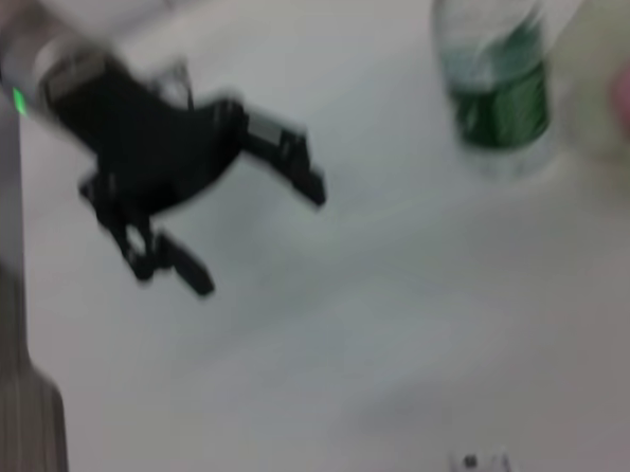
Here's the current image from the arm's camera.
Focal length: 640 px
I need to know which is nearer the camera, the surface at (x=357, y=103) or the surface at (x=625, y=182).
the surface at (x=625, y=182)
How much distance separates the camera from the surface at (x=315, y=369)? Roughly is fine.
approx. 371 millimetres
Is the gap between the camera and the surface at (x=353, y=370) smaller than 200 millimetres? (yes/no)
no
